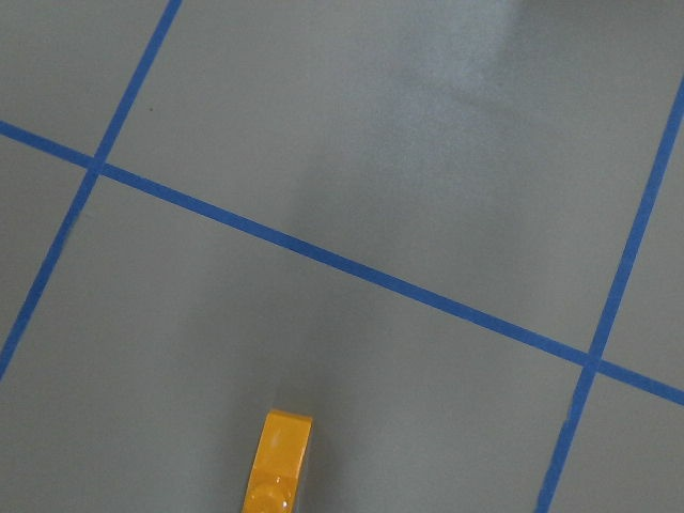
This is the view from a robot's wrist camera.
Quick one: depth of point <521, 198>?
(1) 9.3 centimetres (2) 18.7 centimetres (3) 37.5 centimetres (4) 75.1 centimetres
3
From the camera, how far is point <92, 221>?
(1) 26.5 centimetres (2) 53.5 centimetres (3) 37.6 centimetres (4) 76.0 centimetres
3
Quick one: depth of point <493, 282>?
(1) 20.8 centimetres (2) 36.8 centimetres (3) 11.8 centimetres
2
Tell me how far into the scene point <154, 449> sits, measured from the camera.
(1) 35.7 centimetres (2) 10.9 centimetres (3) 19.7 centimetres (4) 6.0 centimetres
1
does point <433, 186> sit further than 90 centimetres away from the lens
(1) No (2) Yes
1
